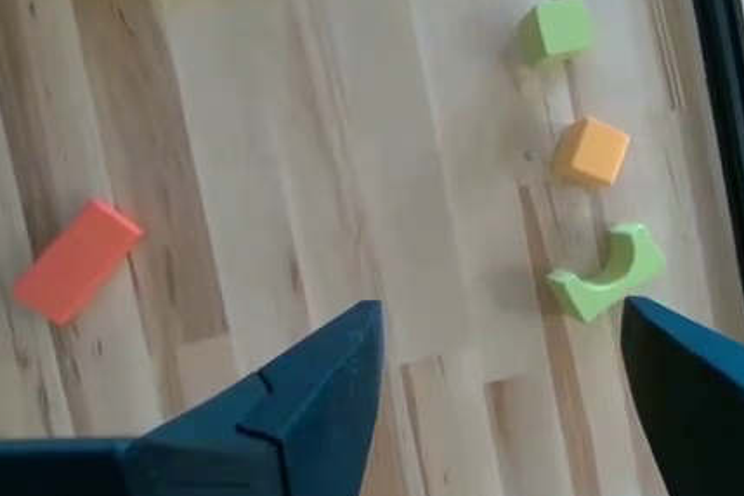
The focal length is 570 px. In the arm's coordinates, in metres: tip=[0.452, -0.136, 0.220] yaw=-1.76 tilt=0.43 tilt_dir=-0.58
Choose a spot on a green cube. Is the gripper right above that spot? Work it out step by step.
Green cube: at (557, 30)
Where the gripper would land: (405, 271)
Offset right in the image ≈ 0.081 m
Offset up in the image ≈ 0.136 m
Image right, in the arm's axes = (cos(yaw), sin(yaw)) = (cos(-1.76), sin(-1.76)) = (-0.188, -0.982)
Image up, in the arm's axes = (-sin(yaw), cos(yaw)) = (0.982, -0.188)
Move = offset right · image right + offset up · image up = 0.081 · (-0.188, -0.982) + 0.136 · (0.982, -0.188) = (0.118, -0.105) m
New position = tip + move = (0.452, -0.136) + (0.118, -0.105) = (0.570, -0.241) m
Distance to move = √(0.118² + (-0.105)²) = 0.158 m
Lined up (within 0.02 m)? 0.158 ≥ 0.02, so no
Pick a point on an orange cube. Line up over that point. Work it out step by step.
Orange cube: at (593, 153)
Where the gripper would land: (405, 271)
Offset right in the image ≈ 0.104 m
Offset up in the image ≈ 0.068 m
Image right, in the arm's axes = (cos(yaw), sin(yaw)) = (cos(-1.76), sin(-1.76)) = (-0.188, -0.982)
Image up, in the arm's axes = (-sin(yaw), cos(yaw)) = (0.982, -0.188)
Move = offset right · image right + offset up · image up = 0.104 · (-0.188, -0.982) + 0.068 · (0.982, -0.188) = (0.047, -0.115) m
New position = tip + move = (0.452, -0.136) + (0.047, -0.115) = (0.499, -0.251) m
Distance to move = √(0.047² + (-0.115)²) = 0.124 m
Lined up before the move (within 0.02 m)? 0.124 ≥ 0.02, so no
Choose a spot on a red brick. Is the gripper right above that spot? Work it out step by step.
Red brick: at (77, 259)
Where the gripper would land: (405, 271)
Offset right in the image ≈ -0.168 m
Offset up in the image ≈ 0.006 m
Image right, in the arm's axes = (cos(yaw), sin(yaw)) = (cos(-1.76), sin(-1.76)) = (-0.188, -0.982)
Image up, in the arm's axes = (-sin(yaw), cos(yaw)) = (0.982, -0.188)
Move = offset right · image right + offset up · image up = -0.168 · (-0.188, -0.982) + 0.006 · (0.982, -0.188) = (0.037, 0.164) m
New position = tip + move = (0.452, -0.136) + (0.037, 0.164) = (0.489, 0.028) m
Distance to move = √(0.037² + 0.164²) = 0.168 m
Lined up (within 0.02 m)? 0.168 ≥ 0.02, so no
